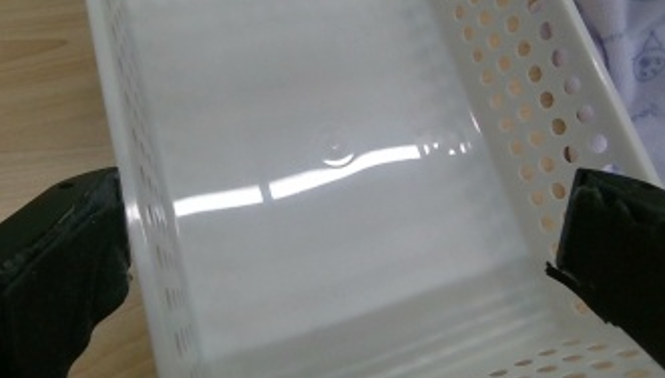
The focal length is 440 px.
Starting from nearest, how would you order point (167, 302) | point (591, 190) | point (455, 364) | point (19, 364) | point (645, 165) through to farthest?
point (19, 364), point (591, 190), point (167, 302), point (645, 165), point (455, 364)

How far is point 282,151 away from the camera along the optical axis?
23.8 centimetres

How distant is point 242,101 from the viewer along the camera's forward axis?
239 mm

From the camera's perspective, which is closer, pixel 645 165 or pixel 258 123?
pixel 645 165

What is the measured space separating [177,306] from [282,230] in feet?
0.226

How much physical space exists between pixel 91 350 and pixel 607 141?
0.253 meters

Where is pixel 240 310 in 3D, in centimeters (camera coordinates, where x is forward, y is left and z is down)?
(21.2, 4.6, 5.9)

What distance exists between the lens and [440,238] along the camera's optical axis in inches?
9.90

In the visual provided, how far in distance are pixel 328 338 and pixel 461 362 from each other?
2.86 inches

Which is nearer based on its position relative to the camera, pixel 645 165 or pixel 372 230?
pixel 645 165

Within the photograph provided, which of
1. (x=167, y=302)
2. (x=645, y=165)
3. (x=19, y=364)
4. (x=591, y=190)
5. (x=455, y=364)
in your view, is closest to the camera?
(x=19, y=364)

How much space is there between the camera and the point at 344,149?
0.249 m

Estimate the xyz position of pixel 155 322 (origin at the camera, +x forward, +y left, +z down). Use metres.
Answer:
(0.130, 0.054, 0.041)

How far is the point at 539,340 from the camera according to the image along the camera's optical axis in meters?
0.250

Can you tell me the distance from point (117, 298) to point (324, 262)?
0.502 ft

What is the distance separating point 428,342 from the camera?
0.767 feet

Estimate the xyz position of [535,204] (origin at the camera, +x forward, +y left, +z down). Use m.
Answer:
(0.252, -0.112, 0.008)

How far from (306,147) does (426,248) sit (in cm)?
8.7

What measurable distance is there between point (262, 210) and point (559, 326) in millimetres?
178

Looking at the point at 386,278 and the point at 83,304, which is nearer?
the point at 83,304

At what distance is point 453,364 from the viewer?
0.234 meters

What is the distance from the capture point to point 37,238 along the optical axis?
0.059 m

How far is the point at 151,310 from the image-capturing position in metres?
0.130
